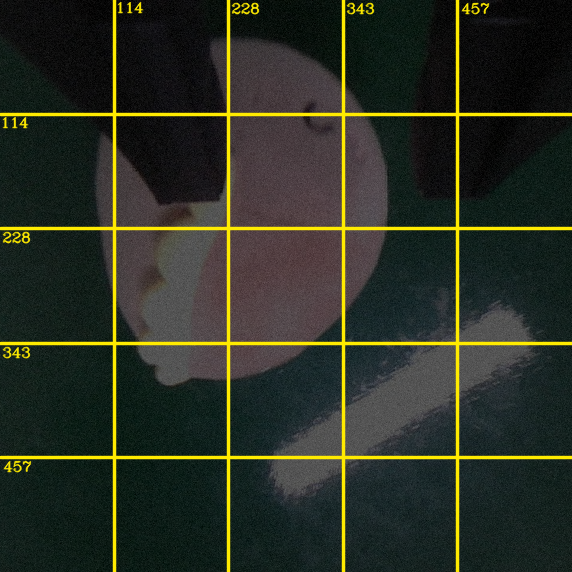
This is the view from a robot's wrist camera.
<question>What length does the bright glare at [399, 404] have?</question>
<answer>About 120 millimetres, I think.</answer>
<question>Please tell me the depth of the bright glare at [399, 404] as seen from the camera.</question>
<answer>It's about 236 millimetres away.</answer>
